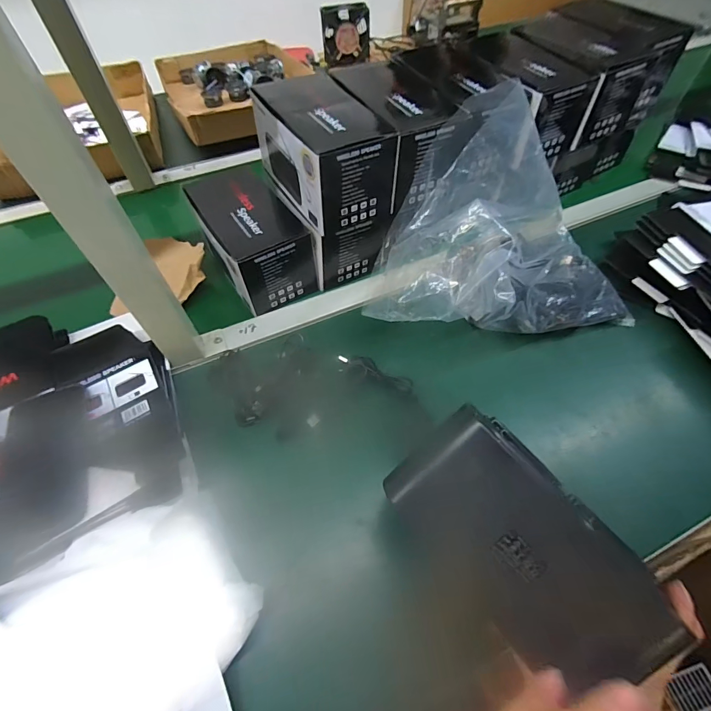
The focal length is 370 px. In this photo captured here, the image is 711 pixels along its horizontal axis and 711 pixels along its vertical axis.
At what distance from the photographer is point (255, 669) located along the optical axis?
1.031 feet

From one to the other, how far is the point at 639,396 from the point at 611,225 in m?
0.381

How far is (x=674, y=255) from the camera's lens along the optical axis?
0.488 metres

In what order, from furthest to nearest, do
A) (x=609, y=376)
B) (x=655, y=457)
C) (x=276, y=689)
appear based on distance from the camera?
(x=609, y=376) > (x=655, y=457) > (x=276, y=689)

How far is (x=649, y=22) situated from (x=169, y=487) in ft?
2.997

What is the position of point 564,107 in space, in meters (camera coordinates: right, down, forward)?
(0.291, -0.346, 0.522)

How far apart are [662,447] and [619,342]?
5.71 inches

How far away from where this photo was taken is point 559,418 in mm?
430

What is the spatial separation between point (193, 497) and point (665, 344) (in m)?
0.589

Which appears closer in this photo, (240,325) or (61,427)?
(61,427)

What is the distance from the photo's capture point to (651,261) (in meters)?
0.500

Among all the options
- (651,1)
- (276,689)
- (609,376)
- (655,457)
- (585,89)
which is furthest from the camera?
(651,1)

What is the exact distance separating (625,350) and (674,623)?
367 millimetres

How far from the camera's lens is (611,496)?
382mm

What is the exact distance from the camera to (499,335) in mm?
501

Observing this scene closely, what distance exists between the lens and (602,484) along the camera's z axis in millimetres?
389

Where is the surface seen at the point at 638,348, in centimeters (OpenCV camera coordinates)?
(36.7, -1.0, 48.6)

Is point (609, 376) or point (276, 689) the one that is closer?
point (276, 689)

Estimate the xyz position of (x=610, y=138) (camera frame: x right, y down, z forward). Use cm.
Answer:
(44.0, -37.5, 64.7)

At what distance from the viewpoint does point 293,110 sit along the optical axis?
448mm

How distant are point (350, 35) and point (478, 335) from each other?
3.278ft

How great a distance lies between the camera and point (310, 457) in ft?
1.354

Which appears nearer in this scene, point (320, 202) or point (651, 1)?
point (320, 202)
